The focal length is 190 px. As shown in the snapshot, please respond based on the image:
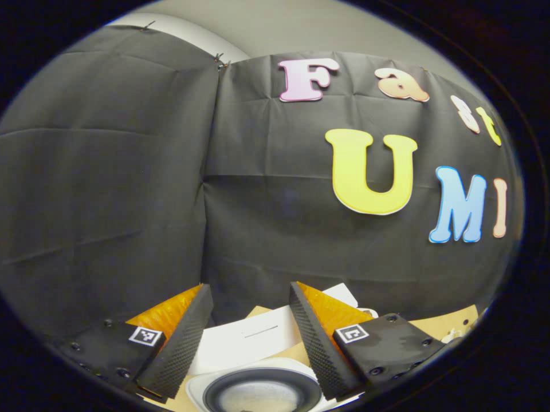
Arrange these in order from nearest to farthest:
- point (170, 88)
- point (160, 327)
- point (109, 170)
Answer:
point (160, 327), point (109, 170), point (170, 88)

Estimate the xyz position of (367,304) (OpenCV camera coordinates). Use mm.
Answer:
(385, 429, 560)

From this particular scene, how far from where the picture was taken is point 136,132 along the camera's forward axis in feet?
1.51

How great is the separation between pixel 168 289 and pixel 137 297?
0.511 ft

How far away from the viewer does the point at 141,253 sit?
51.3cm

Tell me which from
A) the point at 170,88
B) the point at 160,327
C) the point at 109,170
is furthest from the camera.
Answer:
the point at 170,88

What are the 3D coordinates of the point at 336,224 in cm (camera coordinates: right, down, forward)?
(21.4, 7.1, 60.6)

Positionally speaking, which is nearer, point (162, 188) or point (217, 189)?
point (162, 188)

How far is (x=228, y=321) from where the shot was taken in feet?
2.60

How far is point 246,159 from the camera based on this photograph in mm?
728

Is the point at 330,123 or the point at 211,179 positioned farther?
the point at 211,179

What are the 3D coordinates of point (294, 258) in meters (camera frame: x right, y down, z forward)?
(0.078, 0.220, 0.655)

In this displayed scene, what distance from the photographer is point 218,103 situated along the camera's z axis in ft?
2.62

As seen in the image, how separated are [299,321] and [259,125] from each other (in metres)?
0.79

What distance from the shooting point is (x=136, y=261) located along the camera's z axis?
0.49 meters

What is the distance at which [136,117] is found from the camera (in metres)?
0.44

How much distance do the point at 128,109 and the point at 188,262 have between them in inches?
30.26

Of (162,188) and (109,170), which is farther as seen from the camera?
(162,188)

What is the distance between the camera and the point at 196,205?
0.76 metres

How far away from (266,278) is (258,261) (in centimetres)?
8.9

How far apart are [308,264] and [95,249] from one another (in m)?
0.74

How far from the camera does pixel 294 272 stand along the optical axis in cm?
65.7

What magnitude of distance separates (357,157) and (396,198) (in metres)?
0.21
